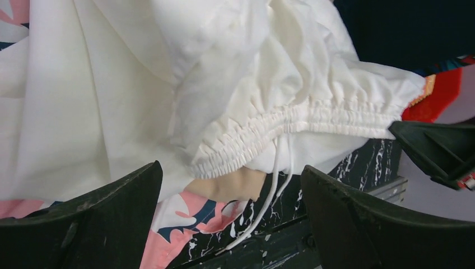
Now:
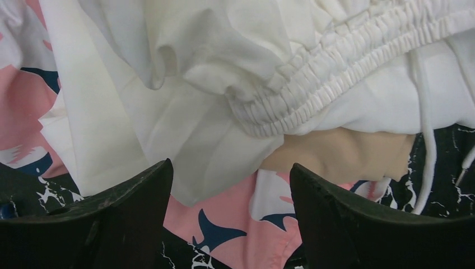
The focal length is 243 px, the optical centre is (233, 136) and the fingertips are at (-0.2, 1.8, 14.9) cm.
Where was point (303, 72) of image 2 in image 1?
[236, 140]
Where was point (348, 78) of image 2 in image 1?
[260, 145]
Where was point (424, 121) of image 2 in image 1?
[275, 166]
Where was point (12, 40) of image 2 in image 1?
out of view
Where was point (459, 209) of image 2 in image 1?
[270, 221]
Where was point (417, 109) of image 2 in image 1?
[274, 160]
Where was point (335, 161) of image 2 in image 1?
[226, 185]
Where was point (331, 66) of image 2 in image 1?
[252, 137]
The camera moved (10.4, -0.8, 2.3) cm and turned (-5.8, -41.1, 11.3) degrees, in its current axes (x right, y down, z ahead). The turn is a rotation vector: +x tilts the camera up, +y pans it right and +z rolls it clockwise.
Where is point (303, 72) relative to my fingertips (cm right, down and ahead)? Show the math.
In image 1: (236, 140)
Lens distortion: small
With the camera's turn undone = (236, 140) rotated by (5.8, 41.1, -11.3) degrees = (447, 88)
Shift in x = 447 − 303 = 144 px
Pixels from centre = 447 − 233 = 214 px
Depth = (focal length × move right − pixels from centre × move ahead) / shift = (243 × 10.4 − 214 × 2.3) / 144 = (2527.2 − 492.2) / 144 = 2035 / 144 = 14.1 cm
Right of the camera = (x − centre x) × depth / focal length = (303 − 233) × 14.1 / 243 = 4.1 cm
Down from the camera = (y − centre y) × depth / focal length = (72 − 136) × 14.1 / 243 = -3.7 cm
From the fingertips = (right, down, depth) − fingertips = (4.1, -3.7, 14.1) − (-0.2, 1.8, 14.9) = (4.3, -5.5, -0.8) cm
Between the fingers? no
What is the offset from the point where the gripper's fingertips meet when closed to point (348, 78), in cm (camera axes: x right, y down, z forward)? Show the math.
In image 1: (260, 145)
Lens distortion: small
With the camera's turn undone = (260, 145) rotated by (5.8, 41.1, -11.3) degrees = (496, 86)
Shift in x = 496 − 348 = 148 px
Pixels from centre = 496 − 233 = 263 px
Depth = (focal length × move right − pixels from centre × move ahead) / shift = (243 × 10.4 − 263 × 2.3) / 148 = (2527.2 − 604.9) / 148 = 1922.3 / 148 = 13.0 cm
Right of the camera = (x − centre x) × depth / focal length = (348 − 233) × 13.0 / 243 = 6.2 cm
Down from the camera = (y − centre y) × depth / focal length = (78 − 136) × 13.0 / 243 = -3.1 cm
From the fingertips = (right, down, depth) − fingertips = (6.2, -3.1, 13.0) − (-0.2, 1.8, 14.9) = (6.4, -4.9, -1.9) cm
Between the fingers? no
